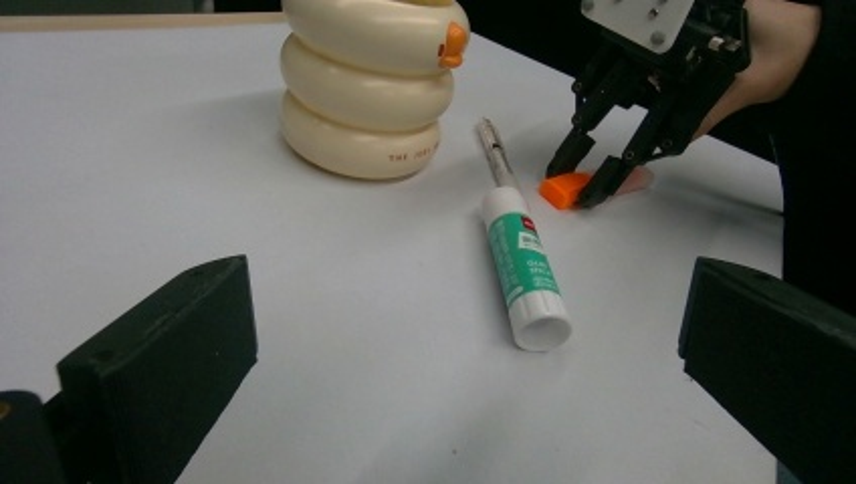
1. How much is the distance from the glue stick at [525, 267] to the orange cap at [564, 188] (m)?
About 0.118 m.
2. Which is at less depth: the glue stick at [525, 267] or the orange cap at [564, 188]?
The glue stick, I think.
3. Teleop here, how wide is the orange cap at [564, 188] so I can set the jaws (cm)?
It measures about 2.7 cm.
